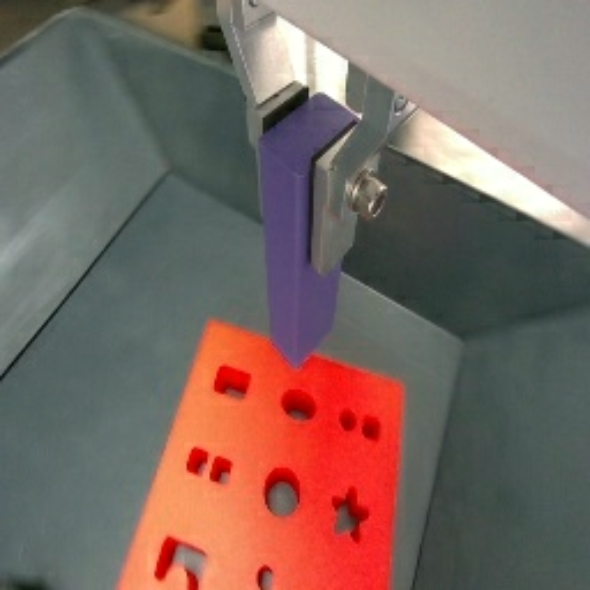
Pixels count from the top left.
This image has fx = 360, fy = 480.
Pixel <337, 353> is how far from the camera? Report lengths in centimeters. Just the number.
46.5
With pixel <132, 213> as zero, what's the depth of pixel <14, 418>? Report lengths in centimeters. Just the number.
-13.6
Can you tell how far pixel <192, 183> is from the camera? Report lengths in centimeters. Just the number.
57.8
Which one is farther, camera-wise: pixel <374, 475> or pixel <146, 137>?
pixel <146, 137>
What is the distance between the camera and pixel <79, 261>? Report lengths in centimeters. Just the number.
49.3
